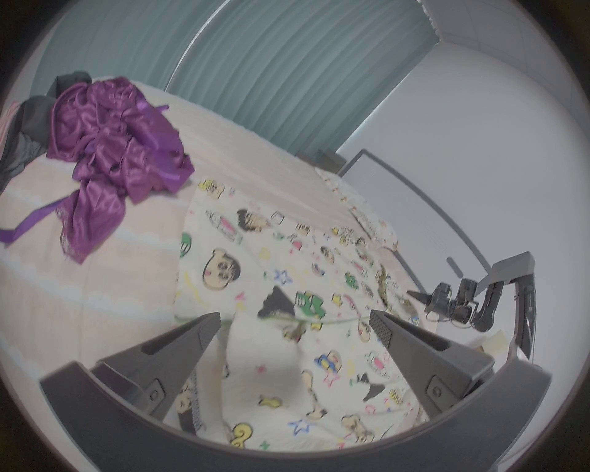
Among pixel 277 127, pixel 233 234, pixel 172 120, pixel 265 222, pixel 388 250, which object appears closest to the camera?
pixel 233 234

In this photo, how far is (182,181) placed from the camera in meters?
0.18

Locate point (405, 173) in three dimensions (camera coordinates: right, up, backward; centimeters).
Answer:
(87.2, 48.9, -103.9)

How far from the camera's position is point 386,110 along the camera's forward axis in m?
1.20

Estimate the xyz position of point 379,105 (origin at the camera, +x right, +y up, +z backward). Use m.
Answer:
(0.905, 1.381, -1.262)

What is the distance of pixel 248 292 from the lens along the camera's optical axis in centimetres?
15.8

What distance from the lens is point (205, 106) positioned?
87.4 centimetres

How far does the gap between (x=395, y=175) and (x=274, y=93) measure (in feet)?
3.79

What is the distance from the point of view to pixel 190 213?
0.18 meters

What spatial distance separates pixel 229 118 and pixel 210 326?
4.655 ft

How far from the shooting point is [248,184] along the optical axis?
0.35 meters

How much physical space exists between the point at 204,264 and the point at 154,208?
0.336ft

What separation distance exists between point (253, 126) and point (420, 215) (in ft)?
4.73

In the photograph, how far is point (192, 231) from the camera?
0.551 ft

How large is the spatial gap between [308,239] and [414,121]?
5.169 ft

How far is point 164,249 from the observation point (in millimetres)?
136

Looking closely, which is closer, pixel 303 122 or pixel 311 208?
pixel 311 208

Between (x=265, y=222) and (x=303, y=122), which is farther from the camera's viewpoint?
(x=303, y=122)

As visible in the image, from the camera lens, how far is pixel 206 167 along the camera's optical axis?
28.8 centimetres

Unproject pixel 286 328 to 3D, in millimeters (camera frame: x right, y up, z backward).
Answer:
(-8, -101, -157)

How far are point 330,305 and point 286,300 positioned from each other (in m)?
0.08

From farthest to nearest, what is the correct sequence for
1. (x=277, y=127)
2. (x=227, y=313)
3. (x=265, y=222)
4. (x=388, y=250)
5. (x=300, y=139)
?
(x=300, y=139) → (x=277, y=127) → (x=388, y=250) → (x=265, y=222) → (x=227, y=313)
